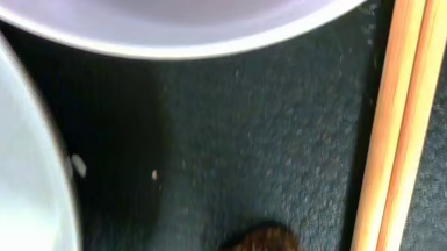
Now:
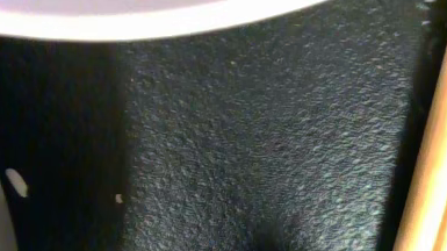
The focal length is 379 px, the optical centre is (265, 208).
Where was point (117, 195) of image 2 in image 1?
[154, 171]
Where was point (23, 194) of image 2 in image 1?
[83, 175]
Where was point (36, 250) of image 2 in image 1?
[90, 218]
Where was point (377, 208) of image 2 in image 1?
[345, 175]
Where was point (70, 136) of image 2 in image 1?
[119, 129]
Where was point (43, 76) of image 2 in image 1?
[101, 86]
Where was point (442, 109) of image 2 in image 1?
[384, 101]
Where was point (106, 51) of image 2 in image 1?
[146, 68]
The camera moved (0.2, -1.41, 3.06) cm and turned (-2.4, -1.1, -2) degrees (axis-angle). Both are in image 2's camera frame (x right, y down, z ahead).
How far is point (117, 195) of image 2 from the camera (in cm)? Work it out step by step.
In image 1: (154, 171)
Lens distortion: small
Without the rotation = (154, 171) rotated by (2.4, 1.1, 2) degrees = (163, 151)
Parallax in x = 163 - 117 = 46 px
Pixels from centre = 163 - 265 = -102 px
Depth = (focal length * move right - pixels from centre * move ahead) / parallax = (379 * 0.2 - (-102) * 3.06) / 46 = (75.8 - (-312.12)) / 46 = 387.92 / 46 = 8.4 cm
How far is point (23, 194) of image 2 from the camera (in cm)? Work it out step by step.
In image 1: (83, 175)
Lens distortion: small
Without the rotation = (83, 175) rotated by (2.4, 1.1, 2) degrees = (93, 153)
Parallax in x = 93 - 23 = 70 px
Pixels from centre = 93 - 265 = -172 px
Depth = (focal length * move right - pixels from centre * move ahead) / parallax = (379 * 0.2 - (-172) * 3.06) / 70 = (75.8 - (-526.32)) / 70 = 602.12 / 70 = 8.6 cm
